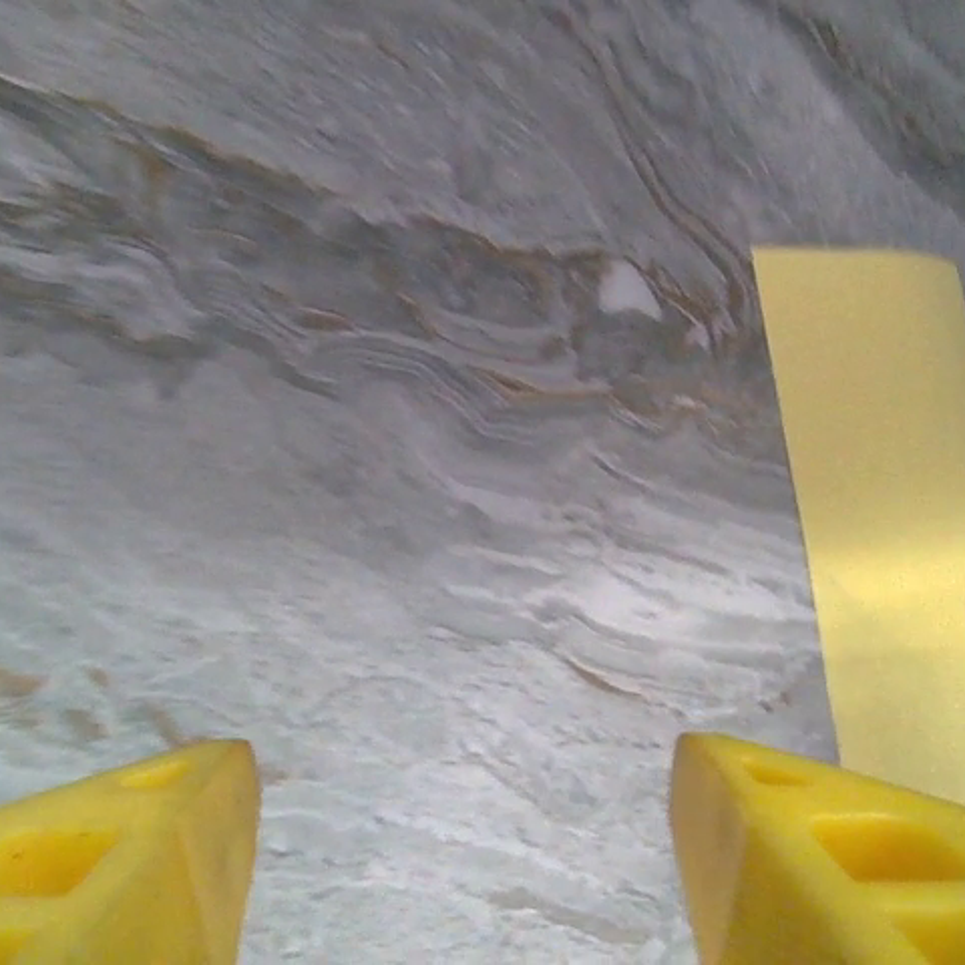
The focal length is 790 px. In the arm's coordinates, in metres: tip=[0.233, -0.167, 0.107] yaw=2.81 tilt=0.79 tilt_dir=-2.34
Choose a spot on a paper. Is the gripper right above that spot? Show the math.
Paper: at (885, 407)
Where the gripper would land: (298, 736)
Offset right in the image ~ 0.193 m
Offset up in the image ~ 0.102 m
Image right, in the arm's axes = (cos(yaw), sin(yaw)) = (cos(2.81), sin(2.81)) = (-0.946, 0.326)
Image up, in the arm's axes = (-sin(yaw), cos(yaw)) = (-0.326, -0.946)
Move = offset right * image right + offset up * image up = 0.193 * (-0.946, 0.326) + 0.102 * (-0.326, -0.946) = (-0.216, -0.034) m
Target = tip + move = (0.233, -0.167) + (-0.216, -0.034) = (0.017, -0.201) m
Distance to move = sqrt((-0.216)**2 + (-0.034)**2) = 0.219 m
Lined up (within 0.02 m)? 0.219 >= 0.02, so no
